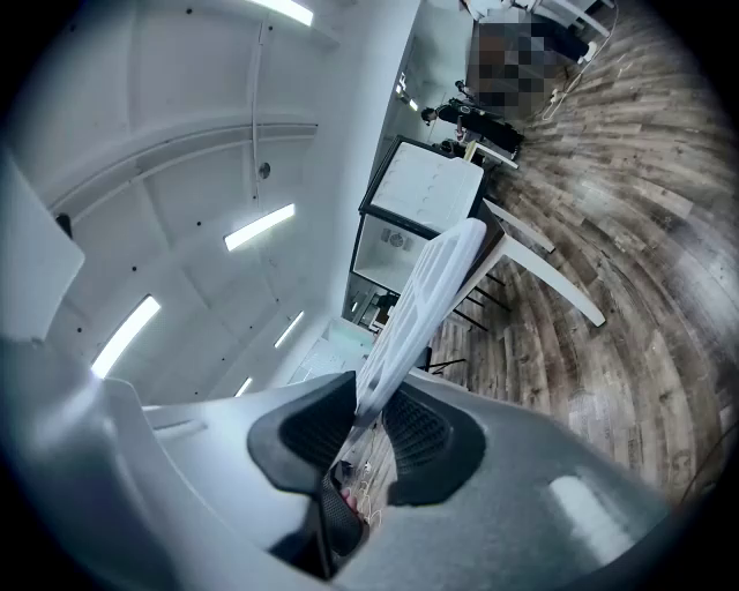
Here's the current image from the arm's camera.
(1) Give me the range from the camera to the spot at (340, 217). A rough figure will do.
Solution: Maybe 3.50 metres.
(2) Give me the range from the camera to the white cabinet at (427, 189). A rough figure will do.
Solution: Maybe 0.63 metres.
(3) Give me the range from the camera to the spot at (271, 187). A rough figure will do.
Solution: Maybe 2.47 metres.
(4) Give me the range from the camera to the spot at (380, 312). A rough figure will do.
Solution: Maybe 1.12 metres.
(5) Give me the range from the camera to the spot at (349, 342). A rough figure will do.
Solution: Maybe 5.30 metres.
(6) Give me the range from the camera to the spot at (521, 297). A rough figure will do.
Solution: Maybe 1.12 metres.
